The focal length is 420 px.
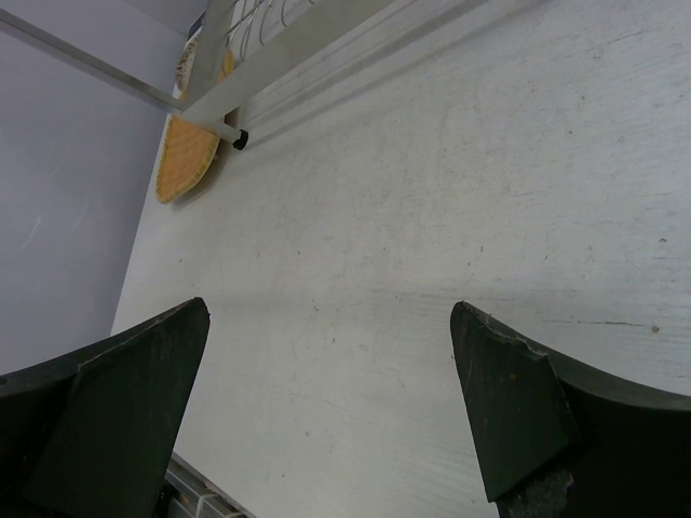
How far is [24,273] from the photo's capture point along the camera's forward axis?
672 millimetres

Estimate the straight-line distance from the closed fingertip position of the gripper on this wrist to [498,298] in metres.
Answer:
0.10

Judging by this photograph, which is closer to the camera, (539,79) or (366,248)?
(539,79)

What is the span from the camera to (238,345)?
1.268ft

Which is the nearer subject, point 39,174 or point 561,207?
point 561,207

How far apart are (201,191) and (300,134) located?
0.720 feet

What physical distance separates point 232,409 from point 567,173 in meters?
0.32

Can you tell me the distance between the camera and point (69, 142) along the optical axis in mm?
725

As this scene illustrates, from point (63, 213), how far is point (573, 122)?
2.564ft

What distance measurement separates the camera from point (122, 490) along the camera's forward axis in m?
0.10

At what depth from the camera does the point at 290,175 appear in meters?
0.39

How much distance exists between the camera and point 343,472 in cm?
25.6

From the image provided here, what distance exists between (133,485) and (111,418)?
2.2cm

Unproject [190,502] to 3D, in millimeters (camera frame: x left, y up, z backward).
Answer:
(142, -217, -383)

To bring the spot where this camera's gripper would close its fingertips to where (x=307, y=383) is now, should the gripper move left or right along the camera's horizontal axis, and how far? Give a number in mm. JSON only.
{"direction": "left", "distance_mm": 21}

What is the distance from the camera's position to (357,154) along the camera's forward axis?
1.058ft

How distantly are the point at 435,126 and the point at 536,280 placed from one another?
0.12 meters

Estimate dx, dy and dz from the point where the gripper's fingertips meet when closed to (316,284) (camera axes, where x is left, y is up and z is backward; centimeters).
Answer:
(1.6, 0.2, -17.2)

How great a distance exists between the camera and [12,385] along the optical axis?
0.243 feet

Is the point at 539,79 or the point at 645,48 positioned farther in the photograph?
the point at 539,79

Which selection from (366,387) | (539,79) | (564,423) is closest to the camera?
(564,423)

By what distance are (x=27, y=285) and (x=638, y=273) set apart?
809 mm

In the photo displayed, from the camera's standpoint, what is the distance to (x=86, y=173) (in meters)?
0.74

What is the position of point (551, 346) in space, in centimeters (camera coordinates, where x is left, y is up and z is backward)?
(-9.0, -3.6, -18.5)

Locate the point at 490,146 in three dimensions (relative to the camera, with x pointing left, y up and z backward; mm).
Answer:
(-80, 66, -234)

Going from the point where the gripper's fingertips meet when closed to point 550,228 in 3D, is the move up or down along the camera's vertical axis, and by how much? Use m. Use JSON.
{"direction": "up", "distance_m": 0.034}

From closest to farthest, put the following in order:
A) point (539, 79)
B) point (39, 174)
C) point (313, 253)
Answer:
point (539, 79) → point (313, 253) → point (39, 174)
